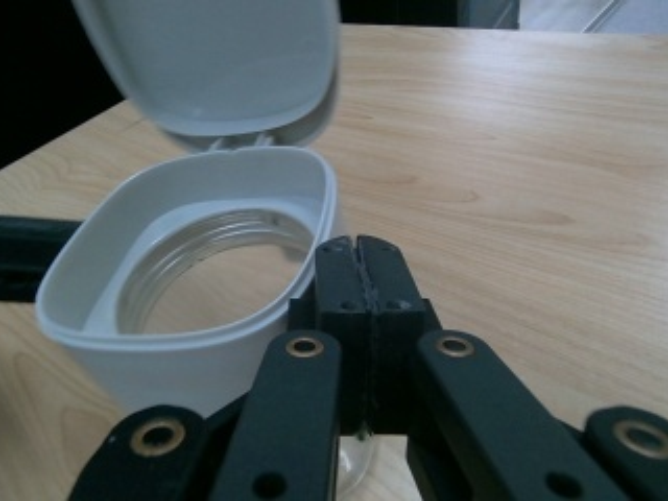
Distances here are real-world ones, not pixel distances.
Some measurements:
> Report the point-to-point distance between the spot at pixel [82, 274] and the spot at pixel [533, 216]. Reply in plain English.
Just about 215 millimetres.
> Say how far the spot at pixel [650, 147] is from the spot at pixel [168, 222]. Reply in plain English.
Roughly 271 millimetres.
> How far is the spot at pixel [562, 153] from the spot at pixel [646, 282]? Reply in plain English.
My estimate is 108 millimetres.
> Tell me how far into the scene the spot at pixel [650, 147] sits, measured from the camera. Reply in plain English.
It's about 270 millimetres away.
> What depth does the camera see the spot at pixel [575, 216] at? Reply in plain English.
Roughly 240 millimetres.
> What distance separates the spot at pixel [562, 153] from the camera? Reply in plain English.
That's 281 millimetres.
